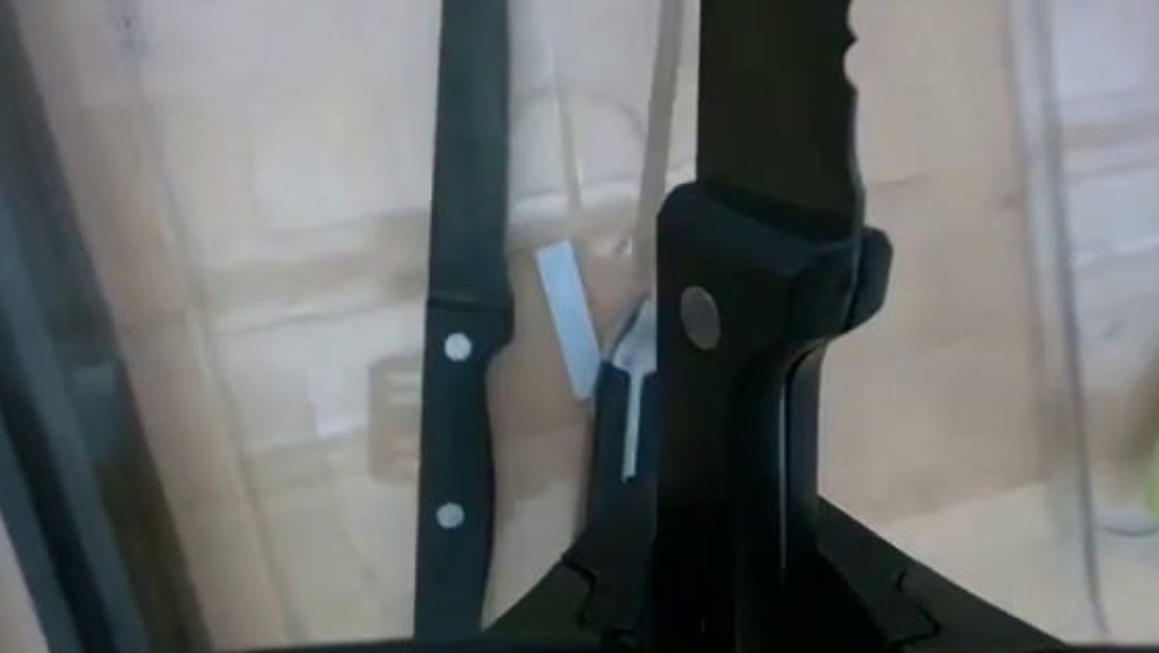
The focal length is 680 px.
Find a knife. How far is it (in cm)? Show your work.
Pixel: (470, 299)
Endpoints: (427, 317), (511, 321)
Size in pixels = √((511 - 427)² + (321 - 317)²) = 84 px
Real size ≈ 2.0 cm
Depth = focal length × real size / size in pixels = 680 × 2.0 / 84 = 16.2 cm
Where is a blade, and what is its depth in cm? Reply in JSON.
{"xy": [776, 86], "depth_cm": 6.4}
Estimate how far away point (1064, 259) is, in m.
0.191
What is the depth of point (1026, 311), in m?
0.191
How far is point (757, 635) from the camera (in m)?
0.077
